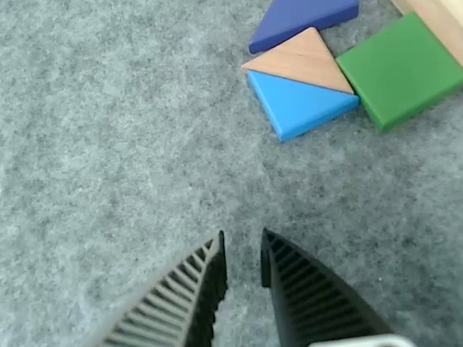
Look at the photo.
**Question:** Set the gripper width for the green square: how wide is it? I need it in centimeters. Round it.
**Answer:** Roughly 4 centimetres

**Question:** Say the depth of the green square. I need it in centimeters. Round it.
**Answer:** Roughly 15 centimetres

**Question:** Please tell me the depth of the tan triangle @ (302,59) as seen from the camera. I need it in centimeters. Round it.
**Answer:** Roughly 15 centimetres

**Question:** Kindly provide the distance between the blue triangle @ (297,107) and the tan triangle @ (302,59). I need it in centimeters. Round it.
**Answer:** Roughly 2 centimetres

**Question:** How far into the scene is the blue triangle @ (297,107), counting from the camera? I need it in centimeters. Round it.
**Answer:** Roughly 15 centimetres

